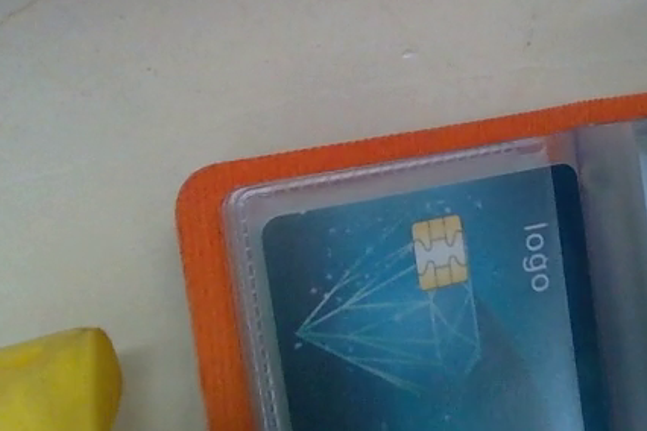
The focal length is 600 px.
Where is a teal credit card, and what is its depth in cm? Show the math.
Location: (432, 310)
Endpoints: (280, 373), (595, 332)
Span in the image = √((595 - 280)² + (373 - 332)²) = 318 px
True span ≈ 5.7 cm
Distance = focal length × true span / span in the image = 600 × 5.7 / 318 = 10.8 cm
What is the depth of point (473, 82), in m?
0.115
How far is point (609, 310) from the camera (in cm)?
11.0
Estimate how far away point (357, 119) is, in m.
0.111
